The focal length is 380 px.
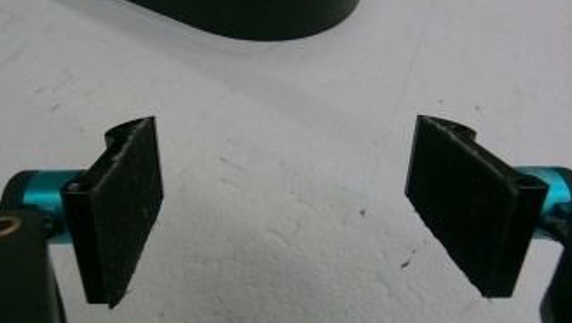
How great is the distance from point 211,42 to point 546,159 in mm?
183

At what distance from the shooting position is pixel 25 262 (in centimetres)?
5.7

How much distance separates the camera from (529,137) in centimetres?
20.5

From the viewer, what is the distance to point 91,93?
0.177m

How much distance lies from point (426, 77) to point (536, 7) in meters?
0.132

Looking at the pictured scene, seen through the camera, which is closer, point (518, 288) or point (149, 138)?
point (149, 138)

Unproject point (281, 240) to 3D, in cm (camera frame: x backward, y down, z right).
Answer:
(-15.0, 3.1, -0.2)

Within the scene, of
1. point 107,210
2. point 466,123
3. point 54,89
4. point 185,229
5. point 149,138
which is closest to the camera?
point 107,210

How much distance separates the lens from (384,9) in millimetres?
255

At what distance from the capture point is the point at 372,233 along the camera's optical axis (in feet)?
0.520

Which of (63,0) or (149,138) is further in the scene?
(63,0)

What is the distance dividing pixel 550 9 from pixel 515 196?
27.7cm

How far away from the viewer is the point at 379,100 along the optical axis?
0.670 ft

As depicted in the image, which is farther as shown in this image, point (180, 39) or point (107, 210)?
point (180, 39)

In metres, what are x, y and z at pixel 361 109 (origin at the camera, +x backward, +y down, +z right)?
(-0.198, -0.027, 0.038)

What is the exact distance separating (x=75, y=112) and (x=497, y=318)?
0.195 meters

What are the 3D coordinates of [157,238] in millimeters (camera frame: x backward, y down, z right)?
(-142, 30, -49)

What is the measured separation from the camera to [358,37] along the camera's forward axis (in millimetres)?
233

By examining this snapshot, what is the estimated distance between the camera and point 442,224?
0.099 meters

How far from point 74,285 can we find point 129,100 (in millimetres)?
90

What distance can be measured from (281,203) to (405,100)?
0.095 meters

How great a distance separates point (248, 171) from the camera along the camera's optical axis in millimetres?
166

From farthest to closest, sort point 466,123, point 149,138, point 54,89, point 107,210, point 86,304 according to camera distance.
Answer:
point 466,123 → point 54,89 → point 86,304 → point 149,138 → point 107,210
